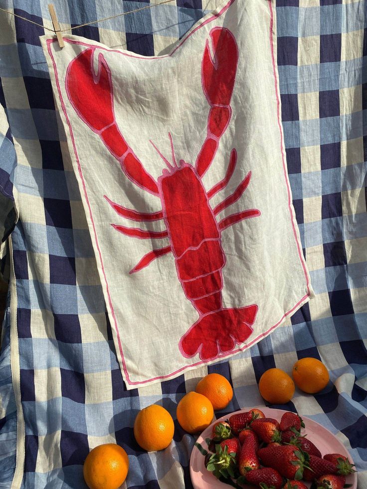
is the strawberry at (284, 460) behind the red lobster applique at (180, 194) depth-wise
No.
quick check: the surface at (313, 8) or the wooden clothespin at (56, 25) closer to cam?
The wooden clothespin at (56, 25).
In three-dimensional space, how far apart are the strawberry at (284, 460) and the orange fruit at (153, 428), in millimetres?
217 mm.
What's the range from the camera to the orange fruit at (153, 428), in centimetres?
93.0 cm.
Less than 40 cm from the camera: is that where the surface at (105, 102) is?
No.
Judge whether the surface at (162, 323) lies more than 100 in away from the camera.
No.
